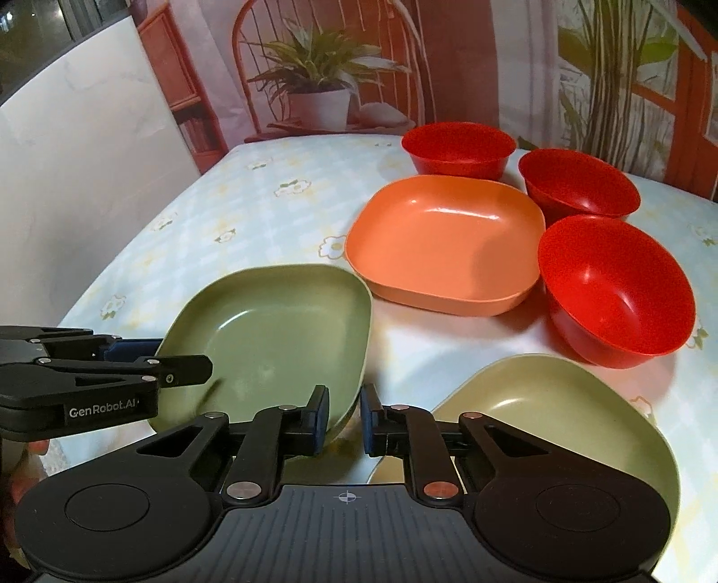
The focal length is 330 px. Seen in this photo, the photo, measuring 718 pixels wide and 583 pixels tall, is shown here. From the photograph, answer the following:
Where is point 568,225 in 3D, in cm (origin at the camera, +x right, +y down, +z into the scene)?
(15.2, -5.9, 18.6)

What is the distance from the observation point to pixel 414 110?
0.487 m

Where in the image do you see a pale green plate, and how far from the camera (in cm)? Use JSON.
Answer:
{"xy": [560, 404], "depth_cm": 14.7}

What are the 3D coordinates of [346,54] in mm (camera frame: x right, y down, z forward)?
(2, -435, 444)

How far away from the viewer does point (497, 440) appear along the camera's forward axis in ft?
0.251

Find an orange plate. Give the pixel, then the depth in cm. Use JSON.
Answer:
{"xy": [448, 242], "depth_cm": 26.1}

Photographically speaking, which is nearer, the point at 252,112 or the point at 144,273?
the point at 144,273

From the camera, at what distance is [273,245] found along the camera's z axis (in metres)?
0.318

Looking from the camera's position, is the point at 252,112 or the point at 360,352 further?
the point at 252,112

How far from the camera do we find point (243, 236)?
1.127 feet

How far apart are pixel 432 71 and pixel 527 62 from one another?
153 millimetres

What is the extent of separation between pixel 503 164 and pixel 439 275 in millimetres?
135

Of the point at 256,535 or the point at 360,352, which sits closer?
the point at 256,535

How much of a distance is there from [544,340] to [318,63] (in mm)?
575

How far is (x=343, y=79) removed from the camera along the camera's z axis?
48.7 centimetres

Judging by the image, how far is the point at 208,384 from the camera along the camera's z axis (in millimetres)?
191

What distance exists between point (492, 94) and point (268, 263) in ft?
1.373

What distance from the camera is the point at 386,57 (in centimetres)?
42.1

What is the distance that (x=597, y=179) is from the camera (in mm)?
234

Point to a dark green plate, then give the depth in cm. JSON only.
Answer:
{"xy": [278, 332], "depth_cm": 20.9}
